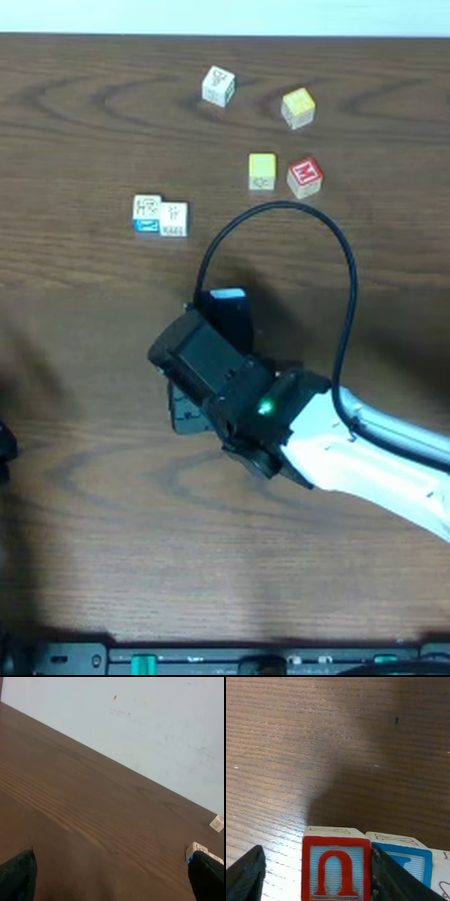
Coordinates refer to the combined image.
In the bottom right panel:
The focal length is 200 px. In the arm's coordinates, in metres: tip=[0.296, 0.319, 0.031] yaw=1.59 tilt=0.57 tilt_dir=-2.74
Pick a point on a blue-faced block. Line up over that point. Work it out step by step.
Blue-faced block: pixel (407, 857)
Going straight down, the gripper lands at: (311, 862)
Offset right in the image: about 0.044 m
Offset up in the image: about 0.003 m
Image right, in the arm's axes = (cos(yaw), sin(yaw)) = (cos(1.59), sin(1.59)) = (-0.019, 1.000)
Image up, in the arm's axes = (-sin(yaw), cos(yaw)) = (-1.000, -0.019)
Move = offset right * image right + offset up * image up = 0.044 * (-0.019, 1.000) + 0.003 * (-1.000, -0.019) = (-0.004, 0.044) m
Target = tip + move = (0.296, 0.319) + (-0.004, 0.044) = (0.292, 0.363) m
Length of the move = sqrt((-0.004)^2 + 0.044^2) = 0.044 m
Lined up before moving (within 0.02 m)? 0.044 >= 0.02, so no
